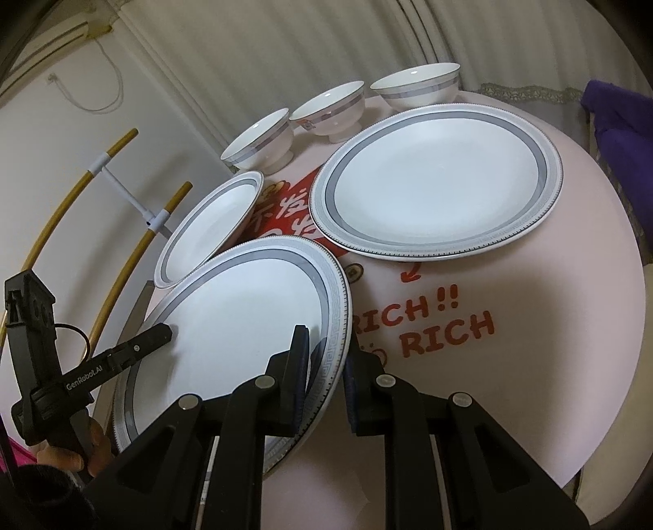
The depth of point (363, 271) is 6 inches.
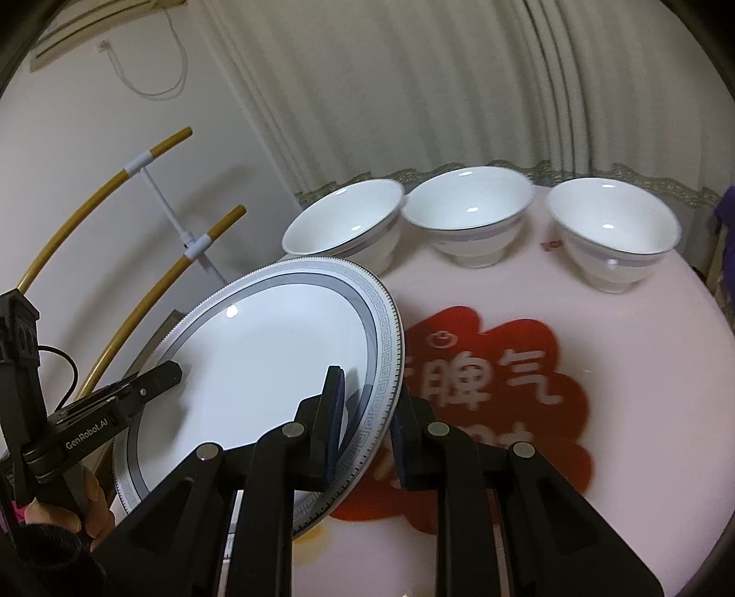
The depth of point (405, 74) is 30 inches.
